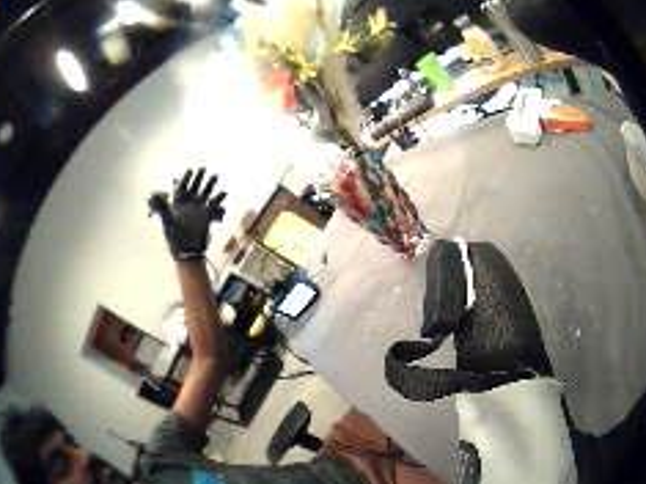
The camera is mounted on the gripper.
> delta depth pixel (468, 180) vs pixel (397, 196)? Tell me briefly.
Roughly 0.066m.
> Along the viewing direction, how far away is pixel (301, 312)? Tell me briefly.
Depth: 0.638m.
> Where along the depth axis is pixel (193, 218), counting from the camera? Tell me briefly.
Its depth is about 0.379m.
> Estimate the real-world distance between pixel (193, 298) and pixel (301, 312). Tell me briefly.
About 0.346m, straight-line.
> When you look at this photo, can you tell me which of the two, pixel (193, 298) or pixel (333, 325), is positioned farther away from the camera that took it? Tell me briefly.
Pixel (333, 325) is further away.
